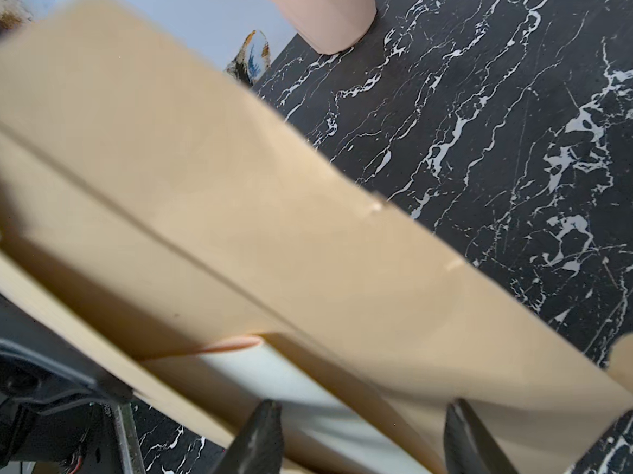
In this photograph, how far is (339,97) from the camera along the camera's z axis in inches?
18.07

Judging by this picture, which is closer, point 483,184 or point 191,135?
point 191,135

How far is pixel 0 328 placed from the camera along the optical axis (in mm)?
117

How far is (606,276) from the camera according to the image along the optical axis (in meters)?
0.21

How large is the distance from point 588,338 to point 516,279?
0.05 metres

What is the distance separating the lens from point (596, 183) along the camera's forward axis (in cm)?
23.5

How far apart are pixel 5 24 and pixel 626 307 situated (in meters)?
0.72

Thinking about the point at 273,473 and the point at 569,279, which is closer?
the point at 273,473

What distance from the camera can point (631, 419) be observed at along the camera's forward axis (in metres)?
0.18

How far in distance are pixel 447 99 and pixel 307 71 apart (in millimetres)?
256

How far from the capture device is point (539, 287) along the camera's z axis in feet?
0.76

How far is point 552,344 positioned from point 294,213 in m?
0.06

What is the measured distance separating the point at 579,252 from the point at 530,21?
0.24 meters

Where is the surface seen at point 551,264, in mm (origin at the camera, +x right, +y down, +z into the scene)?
(162, 17, 233)

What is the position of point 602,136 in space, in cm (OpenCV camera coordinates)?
(21.6, -7.0, 24.4)

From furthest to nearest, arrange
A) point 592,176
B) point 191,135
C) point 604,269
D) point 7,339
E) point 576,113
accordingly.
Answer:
point 576,113
point 592,176
point 604,269
point 7,339
point 191,135

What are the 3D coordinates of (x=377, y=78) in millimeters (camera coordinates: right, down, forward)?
(76, -183, 432)

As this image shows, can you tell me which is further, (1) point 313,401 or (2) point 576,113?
(2) point 576,113

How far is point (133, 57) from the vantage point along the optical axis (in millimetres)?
51

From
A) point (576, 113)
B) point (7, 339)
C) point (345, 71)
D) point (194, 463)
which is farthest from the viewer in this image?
point (345, 71)

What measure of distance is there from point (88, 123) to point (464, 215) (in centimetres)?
27.9

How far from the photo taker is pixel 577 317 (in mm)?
213

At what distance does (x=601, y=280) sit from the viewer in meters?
0.21
